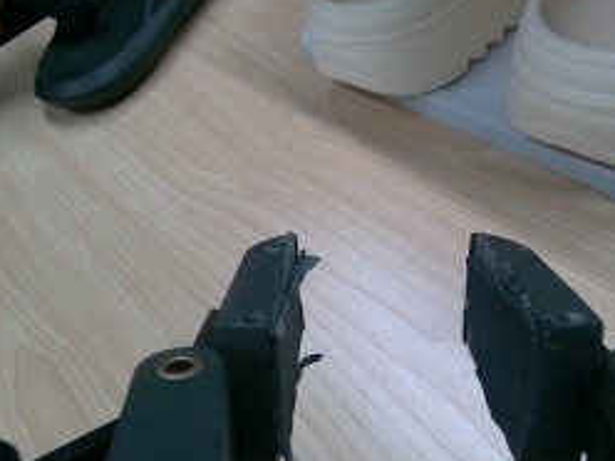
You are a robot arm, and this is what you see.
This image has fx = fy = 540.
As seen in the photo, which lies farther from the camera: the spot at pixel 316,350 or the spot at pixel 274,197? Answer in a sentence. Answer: Of the two, the spot at pixel 316,350 and the spot at pixel 274,197, the farther is the spot at pixel 274,197.
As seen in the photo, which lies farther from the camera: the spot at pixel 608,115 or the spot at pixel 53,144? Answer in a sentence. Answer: Of the two, the spot at pixel 608,115 and the spot at pixel 53,144, the farther is the spot at pixel 53,144.
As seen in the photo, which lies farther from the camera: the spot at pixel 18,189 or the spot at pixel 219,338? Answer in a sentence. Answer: Of the two, the spot at pixel 18,189 and the spot at pixel 219,338, the farther is the spot at pixel 18,189.
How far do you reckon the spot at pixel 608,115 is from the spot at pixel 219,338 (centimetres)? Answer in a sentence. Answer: The distance separating the spot at pixel 608,115 and the spot at pixel 219,338 is roughly 17.1 cm.
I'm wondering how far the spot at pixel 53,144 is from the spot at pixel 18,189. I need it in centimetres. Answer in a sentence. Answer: The vector from the spot at pixel 18,189 to the spot at pixel 53,144 has a length of 3.8 cm.
